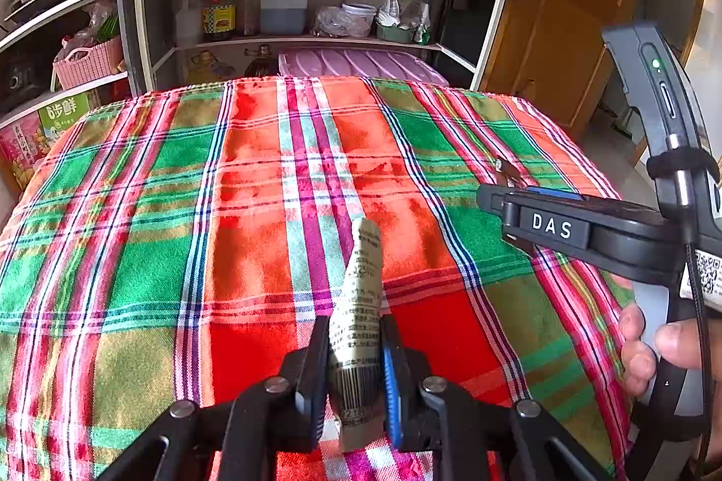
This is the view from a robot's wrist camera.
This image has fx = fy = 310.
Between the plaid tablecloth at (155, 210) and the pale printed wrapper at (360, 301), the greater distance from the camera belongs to the plaid tablecloth.
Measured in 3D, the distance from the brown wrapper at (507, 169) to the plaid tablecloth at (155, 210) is 26cm.
